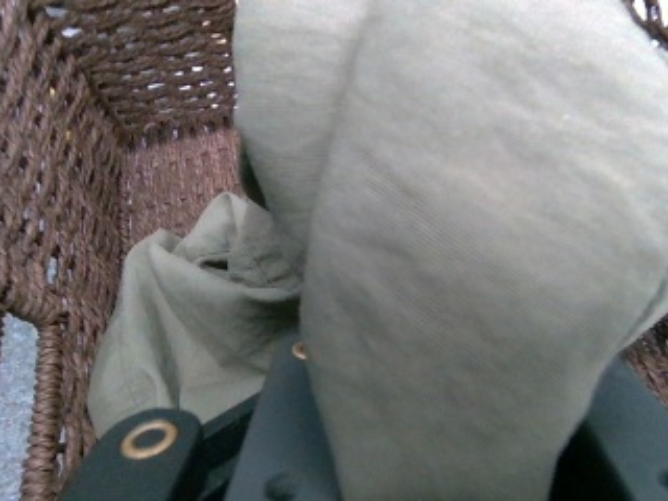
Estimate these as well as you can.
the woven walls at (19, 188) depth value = 17 cm.
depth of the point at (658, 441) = 6 cm.
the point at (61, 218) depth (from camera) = 20 cm.
